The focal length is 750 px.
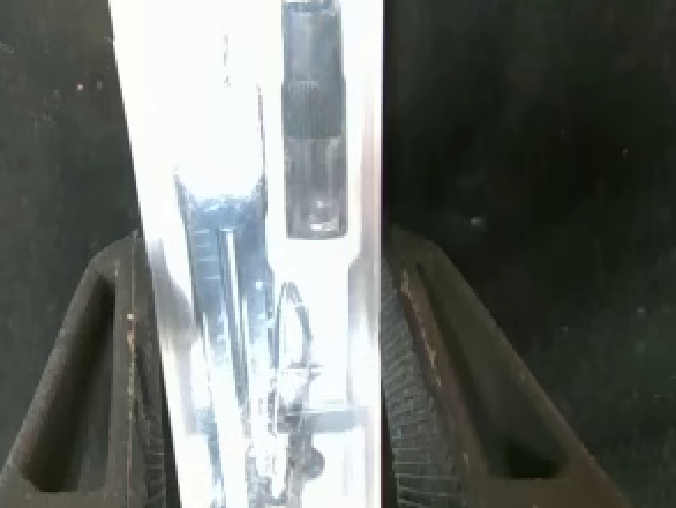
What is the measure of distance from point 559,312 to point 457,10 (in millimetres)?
53

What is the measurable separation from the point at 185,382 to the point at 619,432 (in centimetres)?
7.9

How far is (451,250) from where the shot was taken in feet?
0.413

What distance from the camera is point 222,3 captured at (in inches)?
3.78

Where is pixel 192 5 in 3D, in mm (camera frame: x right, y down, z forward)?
(-19, -32, 96)

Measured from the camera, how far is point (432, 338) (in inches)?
3.78

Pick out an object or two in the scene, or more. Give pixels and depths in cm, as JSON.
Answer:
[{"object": "plastic case", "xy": [254, 262], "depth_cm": 10.7}]

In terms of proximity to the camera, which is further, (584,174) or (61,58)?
(584,174)

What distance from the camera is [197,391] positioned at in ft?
0.370

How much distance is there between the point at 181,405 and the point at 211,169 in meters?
0.037

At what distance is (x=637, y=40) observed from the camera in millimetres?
115

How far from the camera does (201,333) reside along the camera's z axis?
0.110 meters

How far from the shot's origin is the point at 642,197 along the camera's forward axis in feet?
0.411

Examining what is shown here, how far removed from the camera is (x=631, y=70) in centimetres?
11.7

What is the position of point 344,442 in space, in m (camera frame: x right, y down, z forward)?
(0.001, 0.030, 0.120)

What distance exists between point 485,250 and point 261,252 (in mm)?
39

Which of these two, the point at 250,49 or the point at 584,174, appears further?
the point at 584,174
